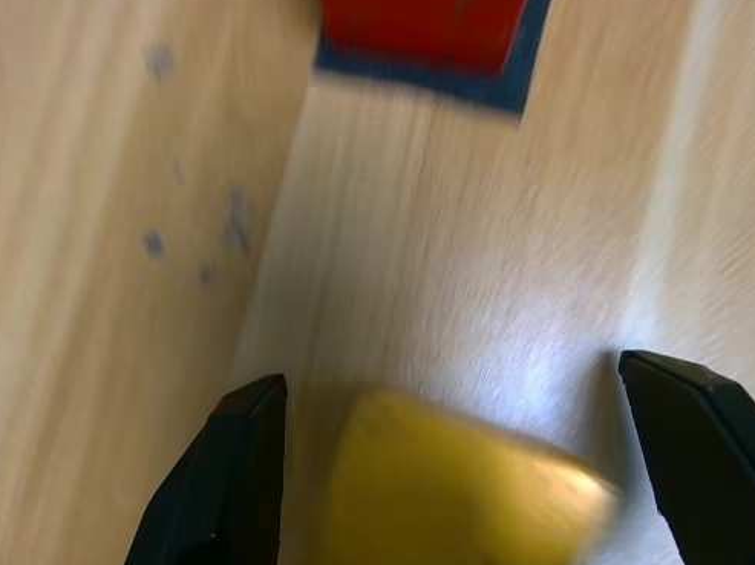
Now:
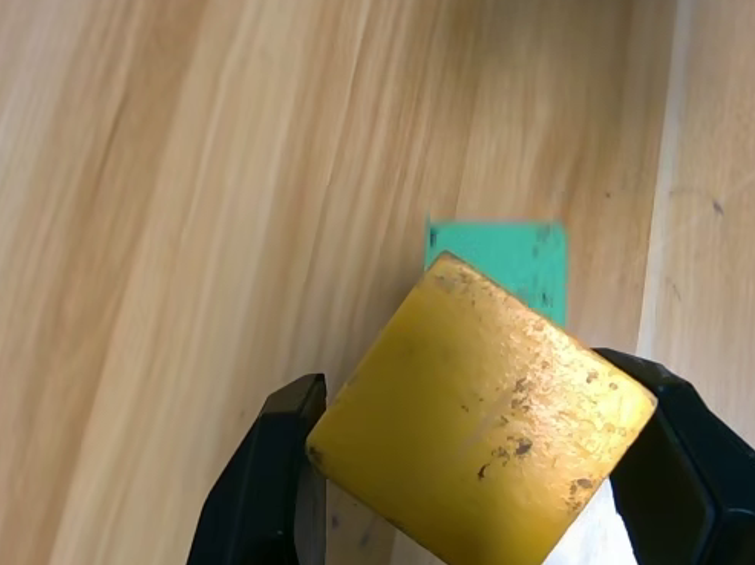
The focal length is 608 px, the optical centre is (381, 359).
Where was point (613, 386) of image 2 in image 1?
moved
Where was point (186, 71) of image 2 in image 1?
out of view
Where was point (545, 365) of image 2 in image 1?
moved
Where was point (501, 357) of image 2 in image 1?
moved
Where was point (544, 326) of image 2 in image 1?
moved
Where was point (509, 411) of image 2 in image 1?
moved
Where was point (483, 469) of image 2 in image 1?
moved
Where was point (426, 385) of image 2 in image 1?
moved
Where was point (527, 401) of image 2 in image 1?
moved
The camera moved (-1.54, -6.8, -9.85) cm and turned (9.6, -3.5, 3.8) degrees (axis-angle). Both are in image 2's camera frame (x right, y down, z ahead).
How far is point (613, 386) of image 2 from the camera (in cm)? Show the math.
Same point in image 1: it moved, so can't triangulate
Depth by eye ≈ 9.0 cm
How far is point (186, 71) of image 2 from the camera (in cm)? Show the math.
Same point in image 1: out of view, so can't triangulate
Depth by eye ≈ 28.7 cm
